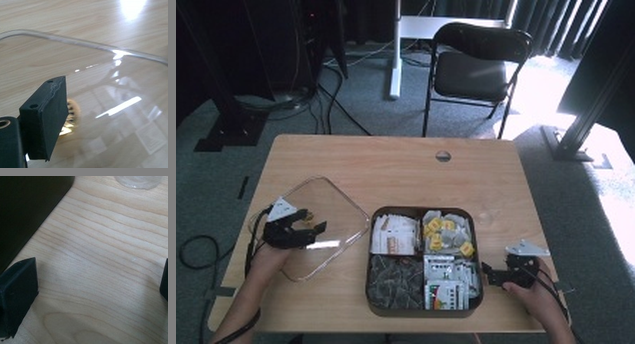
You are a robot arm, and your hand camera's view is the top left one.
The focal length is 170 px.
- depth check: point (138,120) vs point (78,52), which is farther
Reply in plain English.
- It's point (78,52).
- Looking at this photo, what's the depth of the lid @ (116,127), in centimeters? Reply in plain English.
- Looks like 16 centimeters.
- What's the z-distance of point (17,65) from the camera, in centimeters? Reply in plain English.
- Estimated at 21 centimeters.
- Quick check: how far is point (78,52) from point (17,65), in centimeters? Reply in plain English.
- That's roughly 7 centimeters.
